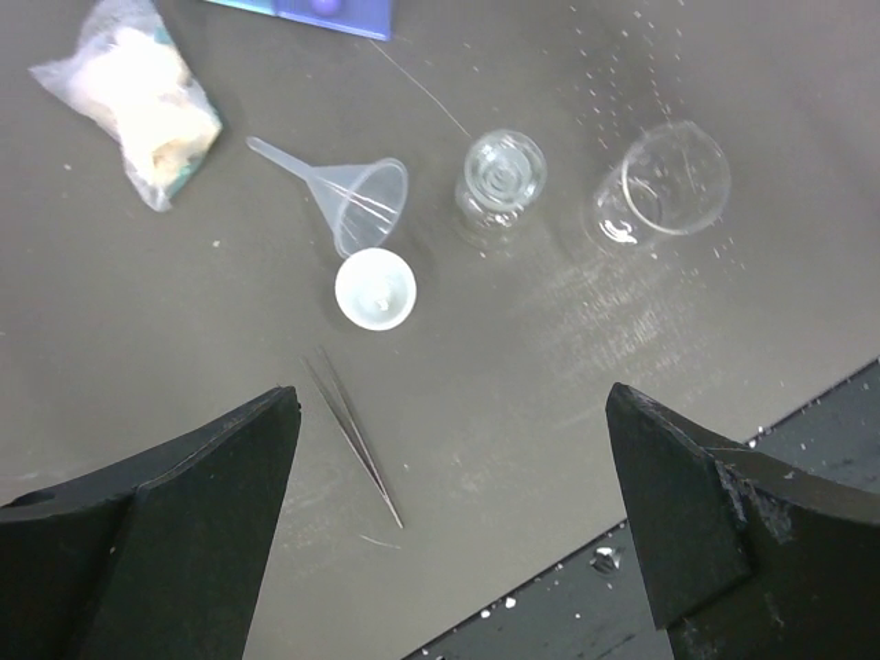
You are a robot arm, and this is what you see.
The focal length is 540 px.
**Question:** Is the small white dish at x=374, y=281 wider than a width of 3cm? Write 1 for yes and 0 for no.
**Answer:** 1

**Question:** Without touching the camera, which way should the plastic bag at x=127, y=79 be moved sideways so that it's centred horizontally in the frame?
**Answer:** right

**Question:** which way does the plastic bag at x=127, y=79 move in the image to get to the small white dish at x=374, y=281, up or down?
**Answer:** down

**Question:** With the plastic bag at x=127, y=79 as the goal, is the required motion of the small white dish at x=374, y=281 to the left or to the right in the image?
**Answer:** left

